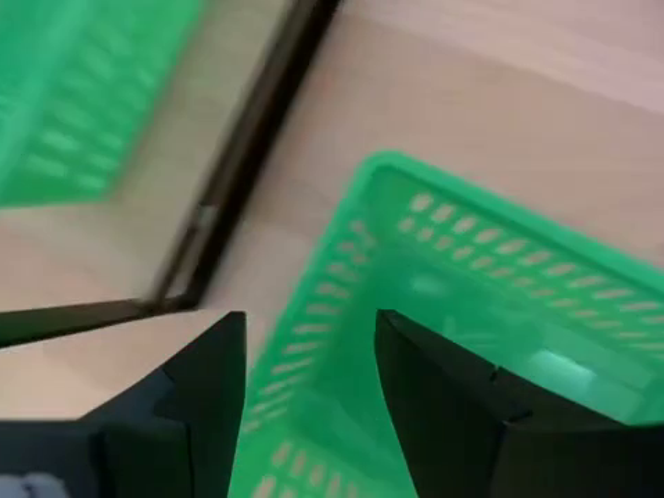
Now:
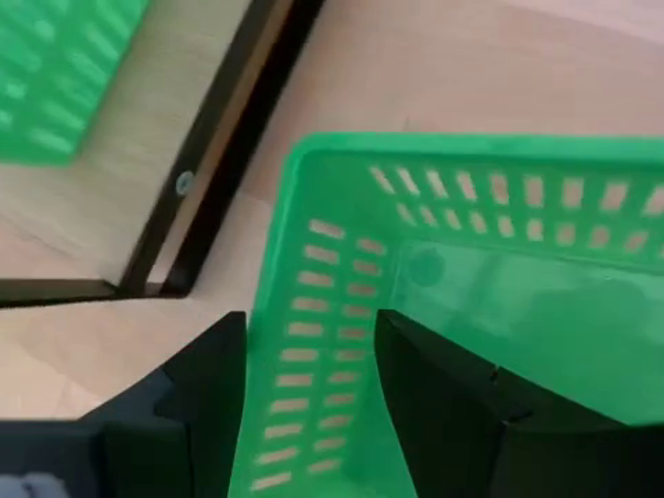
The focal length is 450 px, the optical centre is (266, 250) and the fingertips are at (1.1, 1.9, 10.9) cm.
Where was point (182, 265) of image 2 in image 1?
[196, 281]
